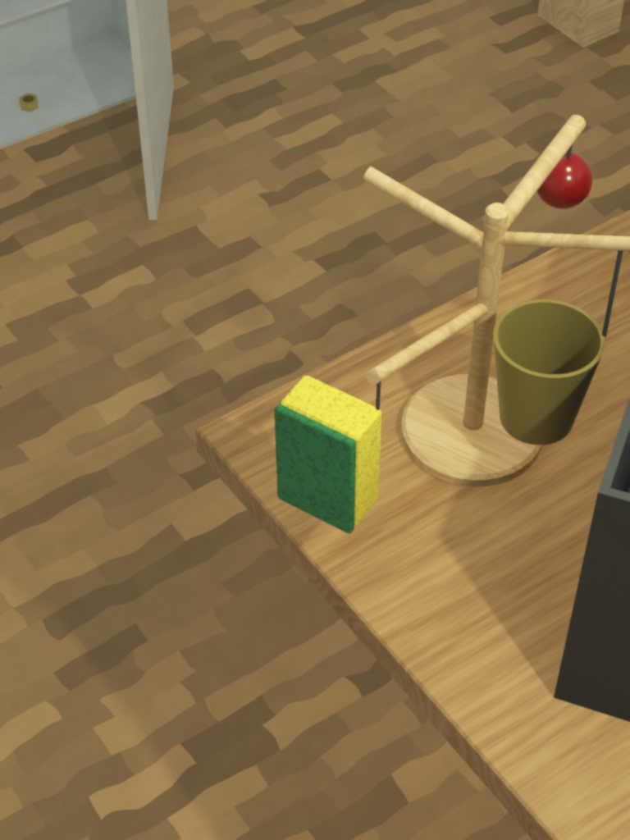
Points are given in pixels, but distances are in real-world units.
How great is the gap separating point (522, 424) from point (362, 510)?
5.43 inches

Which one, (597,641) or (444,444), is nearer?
(597,641)

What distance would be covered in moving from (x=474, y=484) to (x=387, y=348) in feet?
0.534

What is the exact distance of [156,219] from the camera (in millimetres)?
2672

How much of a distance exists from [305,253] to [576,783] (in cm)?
170.7

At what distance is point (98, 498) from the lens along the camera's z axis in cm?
226.0

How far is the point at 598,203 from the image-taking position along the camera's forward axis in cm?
270.7

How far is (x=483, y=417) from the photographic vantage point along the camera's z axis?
1.187m

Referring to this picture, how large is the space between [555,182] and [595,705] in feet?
1.243

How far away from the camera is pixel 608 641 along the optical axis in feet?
3.216

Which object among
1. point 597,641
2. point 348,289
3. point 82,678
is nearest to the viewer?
point 597,641

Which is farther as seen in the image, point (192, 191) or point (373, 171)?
point (192, 191)

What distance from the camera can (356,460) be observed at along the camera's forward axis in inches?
38.85

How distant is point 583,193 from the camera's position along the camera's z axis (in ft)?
3.730

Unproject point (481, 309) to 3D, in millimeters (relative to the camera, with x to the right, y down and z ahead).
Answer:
(118, -78, 1087)

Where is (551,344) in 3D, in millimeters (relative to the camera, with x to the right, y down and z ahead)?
(169, -54, 1102)

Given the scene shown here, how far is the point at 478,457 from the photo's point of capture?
1.173 meters
